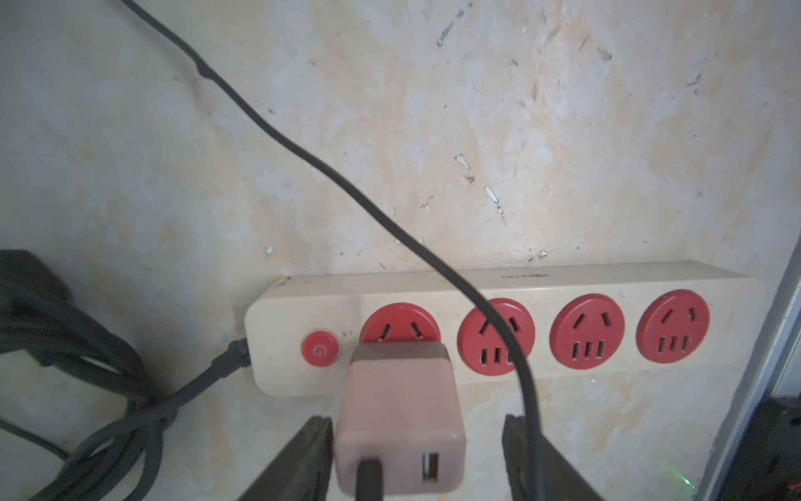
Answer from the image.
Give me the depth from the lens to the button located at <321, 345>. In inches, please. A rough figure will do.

About 5 in

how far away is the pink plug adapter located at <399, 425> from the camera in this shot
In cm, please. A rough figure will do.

About 8 cm

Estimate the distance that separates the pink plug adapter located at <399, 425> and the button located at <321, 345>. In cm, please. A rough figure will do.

About 6 cm

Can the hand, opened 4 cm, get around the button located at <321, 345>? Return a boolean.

True

